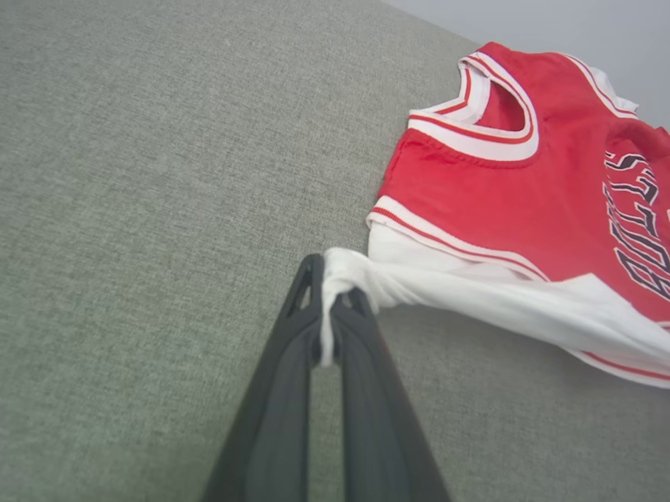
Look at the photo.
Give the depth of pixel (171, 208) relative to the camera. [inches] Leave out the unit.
5.9
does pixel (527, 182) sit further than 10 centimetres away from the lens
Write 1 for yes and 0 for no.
1
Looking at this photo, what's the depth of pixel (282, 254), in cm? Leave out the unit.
15.2
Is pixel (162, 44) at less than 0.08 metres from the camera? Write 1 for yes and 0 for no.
0
